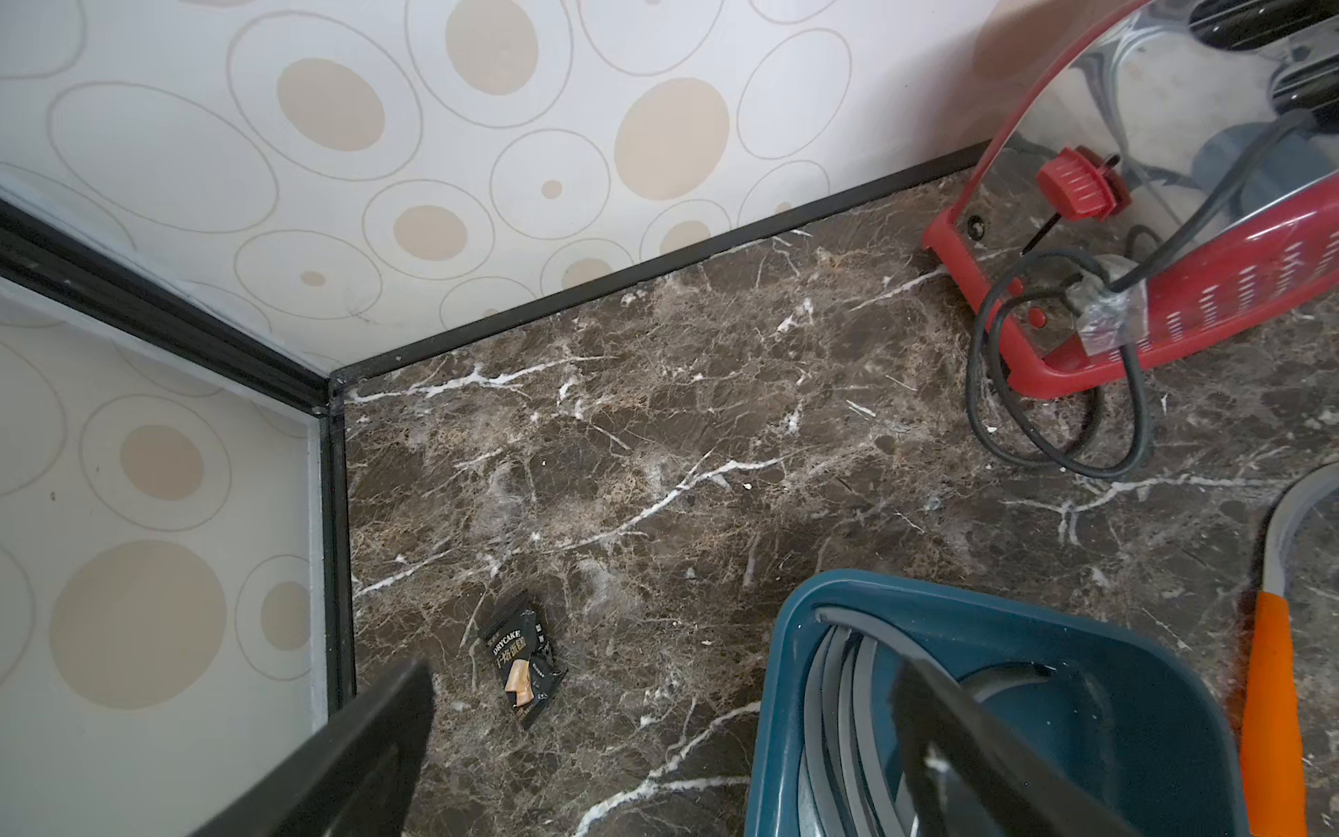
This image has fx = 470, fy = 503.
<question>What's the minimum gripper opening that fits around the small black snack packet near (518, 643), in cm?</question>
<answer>4.3cm.</answer>
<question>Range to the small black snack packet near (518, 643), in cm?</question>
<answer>35.9cm.</answer>
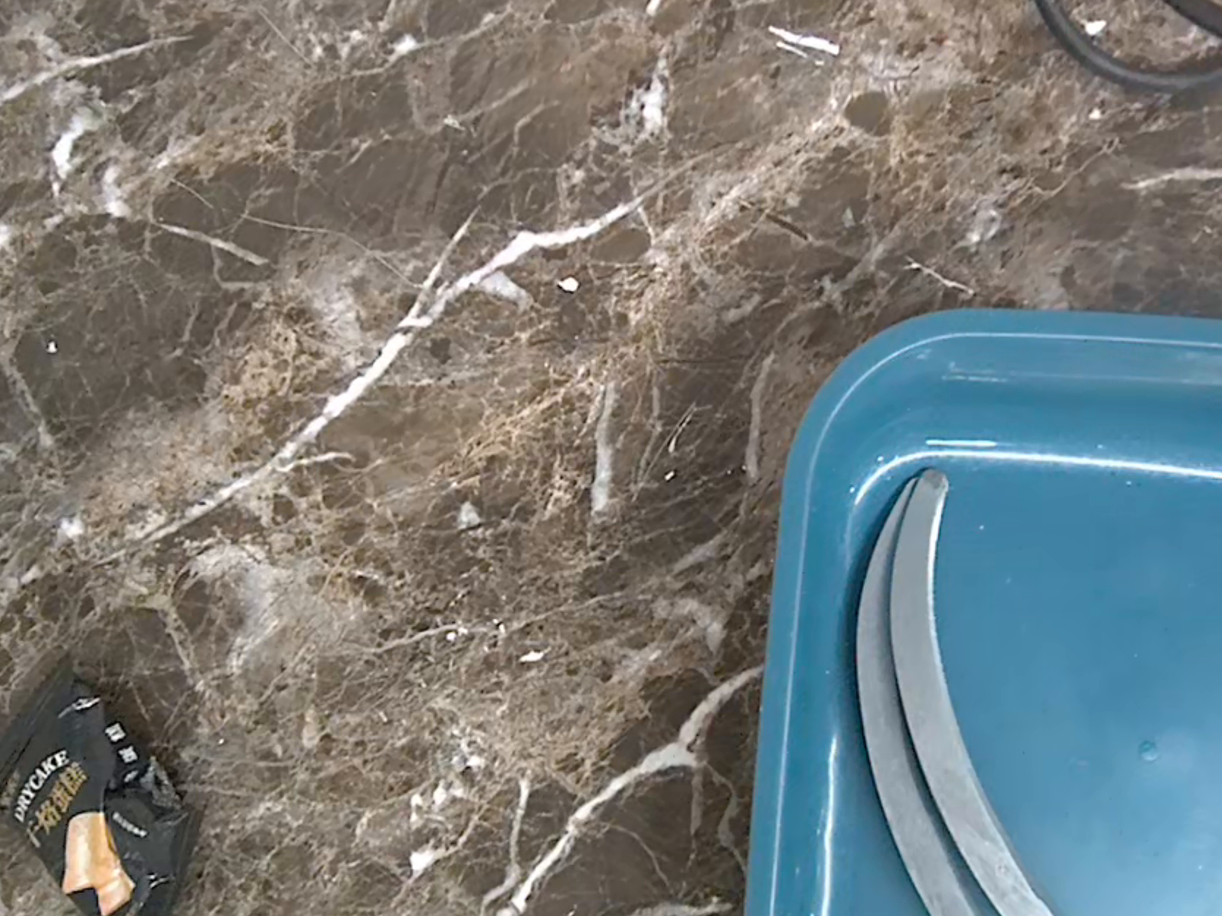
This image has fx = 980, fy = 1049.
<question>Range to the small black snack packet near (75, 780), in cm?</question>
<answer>30.4cm.</answer>
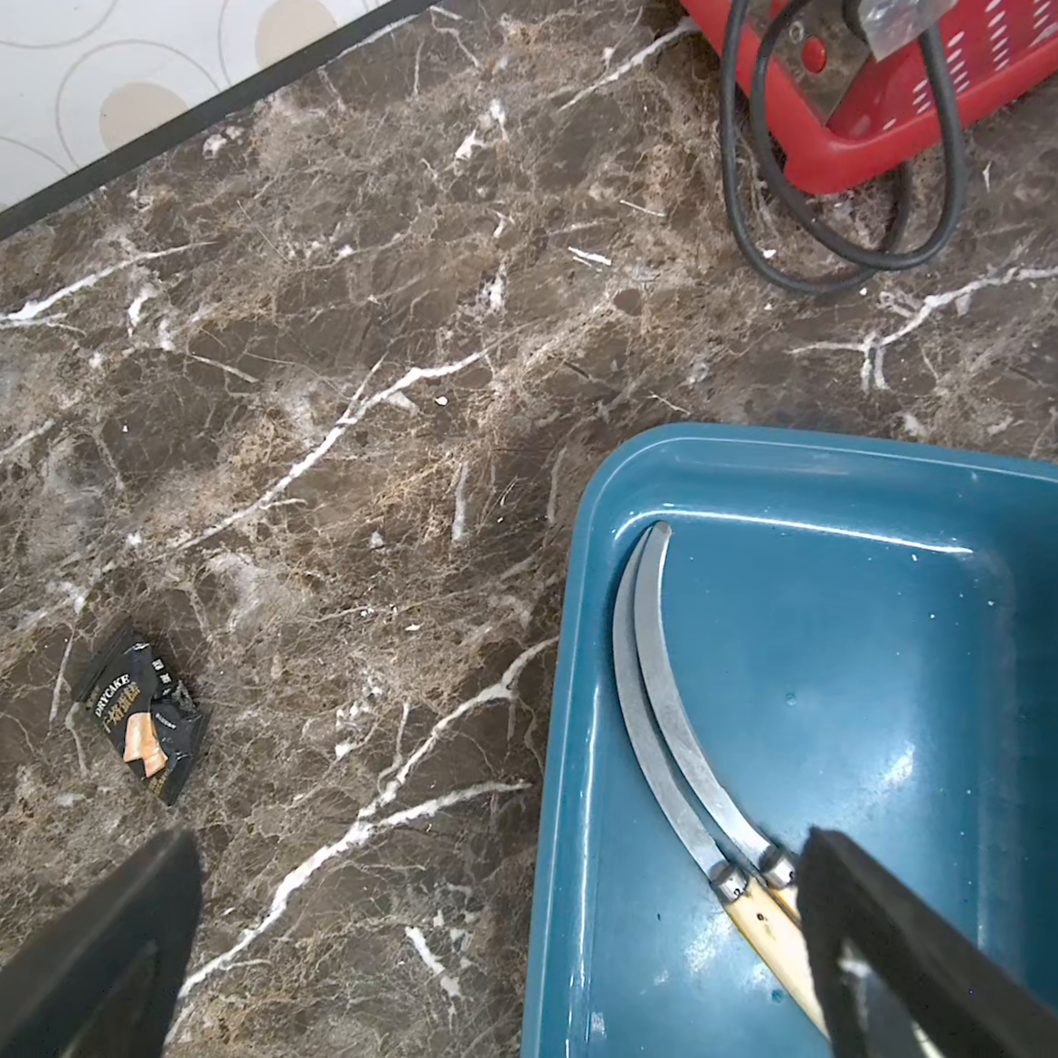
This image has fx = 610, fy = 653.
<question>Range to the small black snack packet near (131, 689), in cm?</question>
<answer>30.7cm.</answer>
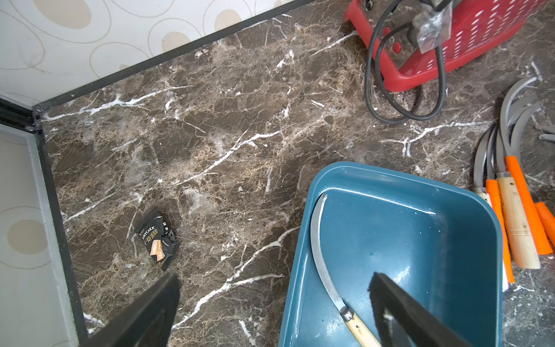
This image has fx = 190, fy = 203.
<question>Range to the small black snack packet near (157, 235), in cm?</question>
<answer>29.4cm.</answer>
